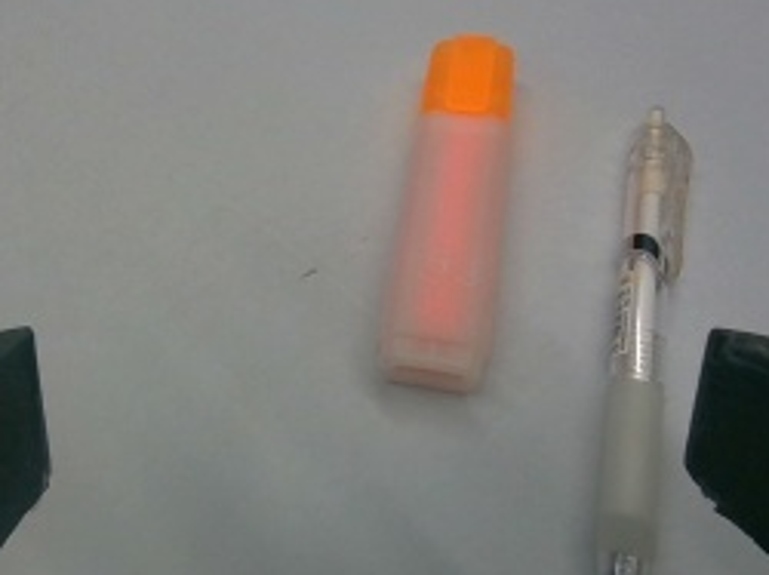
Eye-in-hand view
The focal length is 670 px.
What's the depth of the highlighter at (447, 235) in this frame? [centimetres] Around 16.4 cm.
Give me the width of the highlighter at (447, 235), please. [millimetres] Around 25 mm.
